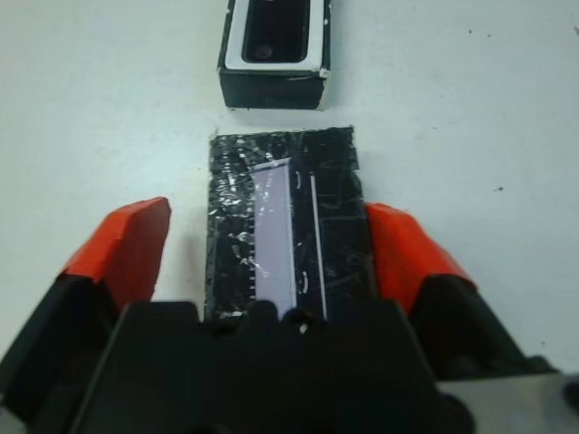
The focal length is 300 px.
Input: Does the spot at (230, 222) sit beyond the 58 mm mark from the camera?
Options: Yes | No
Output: Yes
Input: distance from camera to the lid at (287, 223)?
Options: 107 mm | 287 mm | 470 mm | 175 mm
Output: 107 mm
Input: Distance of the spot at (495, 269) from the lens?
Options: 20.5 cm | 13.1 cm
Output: 13.1 cm
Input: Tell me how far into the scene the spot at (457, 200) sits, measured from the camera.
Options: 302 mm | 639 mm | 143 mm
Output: 143 mm
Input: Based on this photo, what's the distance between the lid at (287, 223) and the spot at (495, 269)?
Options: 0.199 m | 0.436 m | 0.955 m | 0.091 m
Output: 0.091 m
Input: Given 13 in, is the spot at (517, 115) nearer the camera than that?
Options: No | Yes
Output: Yes
